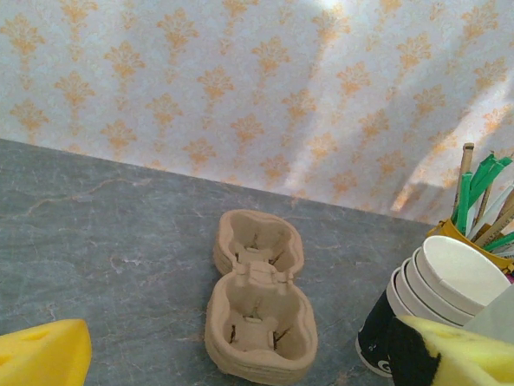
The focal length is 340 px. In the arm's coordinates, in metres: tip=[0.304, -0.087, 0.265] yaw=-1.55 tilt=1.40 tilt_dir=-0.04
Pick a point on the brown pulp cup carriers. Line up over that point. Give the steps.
Brown pulp cup carriers: pixel (258, 303)
Spot straight below the gripper: below the image
Gap right in the image ≈ 0.085 m
Gap up in the image ≈ 0.181 m
Image right, in the arm's axes = (cos(yaw), sin(yaw)) = (cos(-1.55), sin(-1.55)) = (0.021, -1.000)
Image up, in the arm's axes = (-sin(yaw), cos(yaw)) = (1.000, 0.021)
Move = gap right * image right + gap up * image up = 0.085 * (0.021, -1.000) + 0.181 * (1.000, 0.021) = (0.183, -0.081) m
New position = tip + move = (0.304, -0.087) + (0.183, -0.081) = (0.487, -0.168) m
Length of the move = sqrt(0.183^2 + (-0.081)^2) = 0.200 m
Lined up to begin with (within 0.02 m)? 0.200 >= 0.02, so no
